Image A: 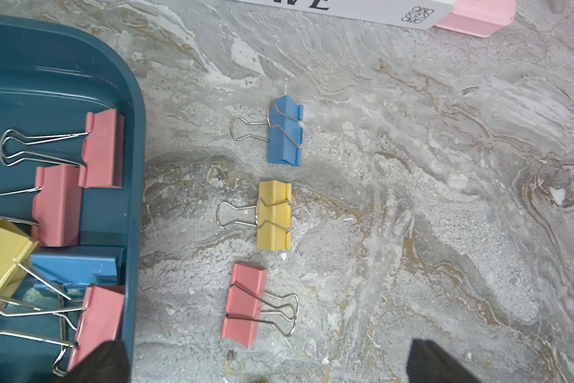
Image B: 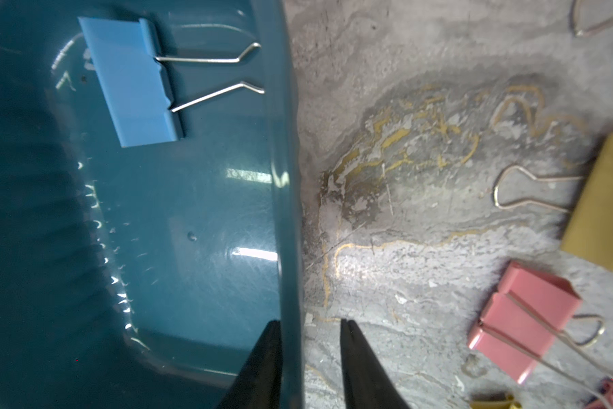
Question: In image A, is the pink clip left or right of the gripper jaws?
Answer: left

